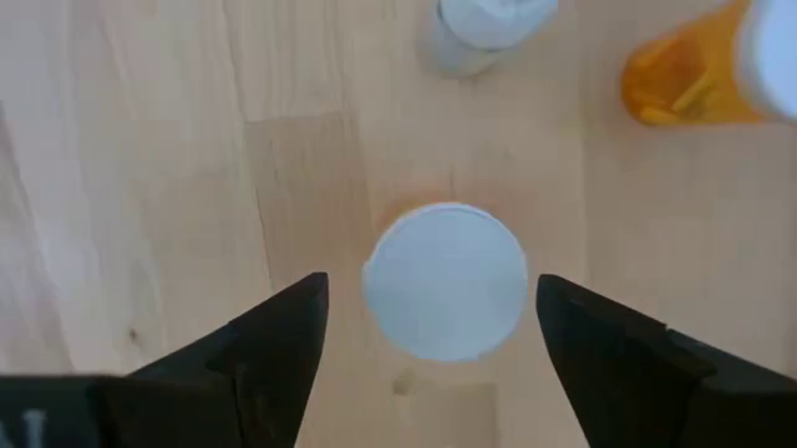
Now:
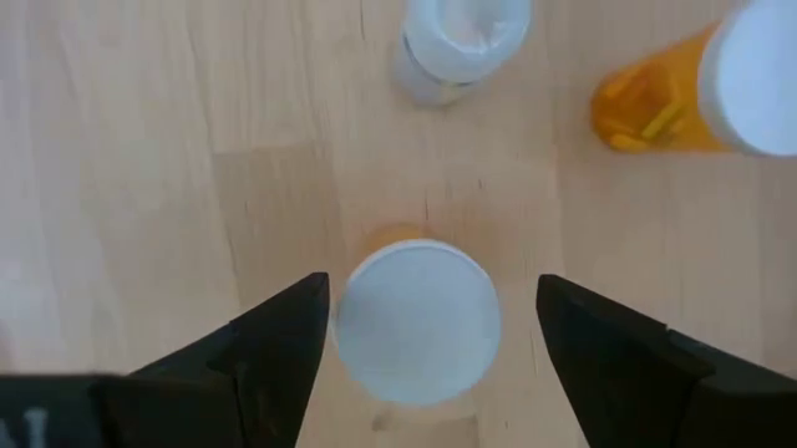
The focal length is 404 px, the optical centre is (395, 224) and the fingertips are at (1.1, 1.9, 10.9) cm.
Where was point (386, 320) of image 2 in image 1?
[413, 281]
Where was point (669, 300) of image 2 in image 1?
[691, 287]
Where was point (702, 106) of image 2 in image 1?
[739, 75]
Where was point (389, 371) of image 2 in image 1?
[415, 328]
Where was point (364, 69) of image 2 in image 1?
[394, 38]
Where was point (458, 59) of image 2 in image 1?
[491, 22]
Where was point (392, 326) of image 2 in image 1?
[419, 287]
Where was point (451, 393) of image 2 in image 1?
[473, 354]
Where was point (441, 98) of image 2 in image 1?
[471, 68]
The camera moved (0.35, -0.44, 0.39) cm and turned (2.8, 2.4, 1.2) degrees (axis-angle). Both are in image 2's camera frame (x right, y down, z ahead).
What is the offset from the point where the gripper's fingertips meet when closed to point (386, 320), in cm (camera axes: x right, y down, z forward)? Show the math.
In image 1: (413, 281)
Lens distortion: small
Corrected for the turn = (413, 281) rotated by (-2.8, -2.4, -1.2) degrees = (398, 301)
Parallax in y = 301 - 320 = -19 px
Pixels from centre = 301 - 224 = 77 px
Depth = (focal length * move down - pixels from centre * move ahead) / parallax = (404 * (-0.44) - 77 * 0.39) / (-19) = (-177.76 - 30.03) / (-19) = -207.79 / (-19) = 10.9 cm
Right of the camera = (x - centre x) * depth / focal length = (386 - 395) * 10.9 / 404 = -0.2 cm
Down from the camera = (y - centre y) * depth / focal length = (320 - 224) * 10.9 / 404 = 2.6 cm
Offset = (right, down, depth) - fingertips = (-0.2, 2.6, 10.9) - (1.1, 1.9, 10.9) = (-1.3, 0.7, 0.0) cm
Between the fingers? yes
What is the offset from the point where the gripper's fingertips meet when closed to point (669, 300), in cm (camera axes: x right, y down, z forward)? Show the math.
In image 1: (691, 287)
Lens distortion: small
Corrected for the turn = (691, 287) rotated by (-2.8, -2.4, -1.2) degrees = (669, 299)
Parallax in y = 299 - 300 = -1 px, too small to triangulate
Depth by eye ≈ 18.3 cm
Right of the camera ≈ 12.6 cm
Down from the camera ≈ 3.5 cm
Offset = (right, down, depth) - fingertips = (12.6, 3.5, 18.3) - (1.1, 1.9, 10.9) = (11.5, 1.6, 7.4) cm
Between the fingers? no
